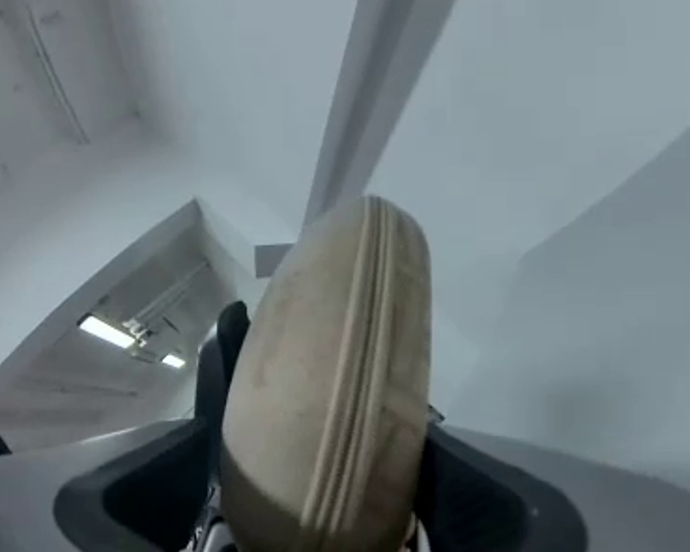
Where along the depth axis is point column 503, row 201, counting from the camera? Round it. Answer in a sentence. I'd say 82 cm.
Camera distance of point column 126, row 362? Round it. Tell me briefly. Approximately 410 cm.
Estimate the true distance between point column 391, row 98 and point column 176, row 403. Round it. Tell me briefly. 637 cm or so.
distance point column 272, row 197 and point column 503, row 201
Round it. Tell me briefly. Just about 100 cm.
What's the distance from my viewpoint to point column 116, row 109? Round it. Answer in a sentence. It's 148 cm away.
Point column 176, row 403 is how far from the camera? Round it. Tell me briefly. Looks like 493 cm.
